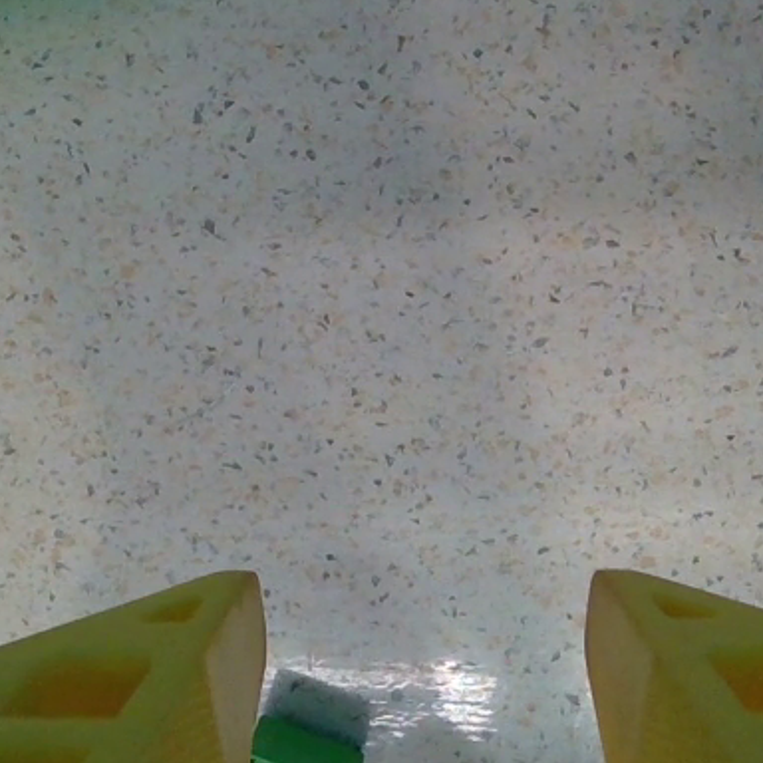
How far forward along the approach axis does the green lego at (306,758) sit relative to the gripper's fingertips? Reply in plain English.
The green lego at (306,758) lies ahead of the gripper tips, along the gripper axis, by 67 mm.
What lateral and vertical jog brings the TCP onto the line toward the green lego at (306,758)? Reply in plain English.
Getting the TCP in line with the green lego at (306,758) takes 30 mm left and 126 mm down.
